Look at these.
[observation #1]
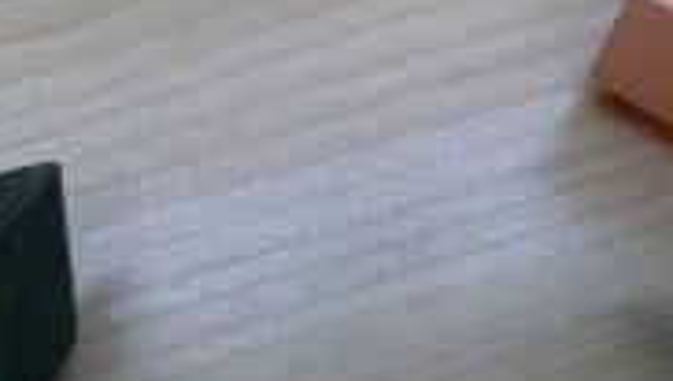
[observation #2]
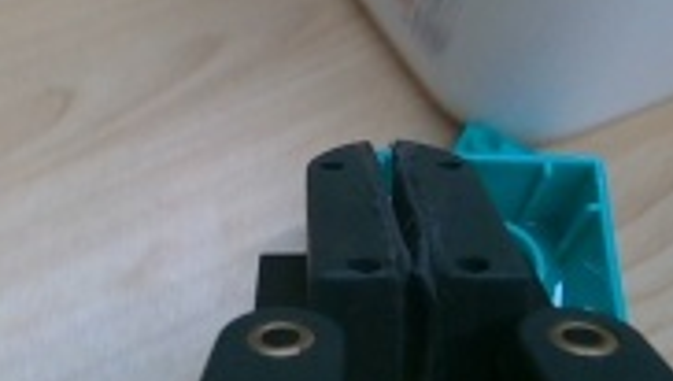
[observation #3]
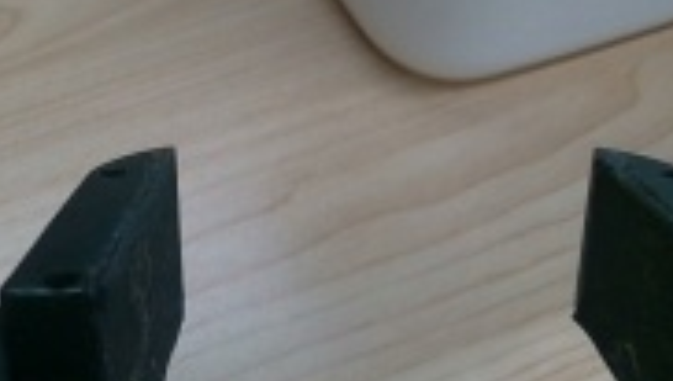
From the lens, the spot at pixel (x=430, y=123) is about 25 cm away.
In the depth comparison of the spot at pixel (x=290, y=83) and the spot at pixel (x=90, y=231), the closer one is the spot at pixel (x=90, y=231).
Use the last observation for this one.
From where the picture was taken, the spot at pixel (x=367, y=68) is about 26 cm away.
